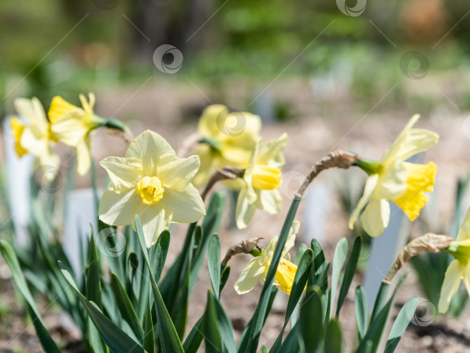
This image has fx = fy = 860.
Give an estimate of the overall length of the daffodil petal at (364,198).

4.4 cm.

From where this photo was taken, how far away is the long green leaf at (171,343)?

62.4 cm.

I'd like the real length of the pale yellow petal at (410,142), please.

4.2 cm.

